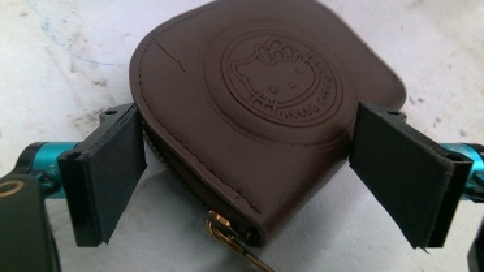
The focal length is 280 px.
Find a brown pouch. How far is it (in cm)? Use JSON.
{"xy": [255, 72], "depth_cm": 9.6}
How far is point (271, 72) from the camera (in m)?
0.10
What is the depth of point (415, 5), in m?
0.22
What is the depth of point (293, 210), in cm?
7.8
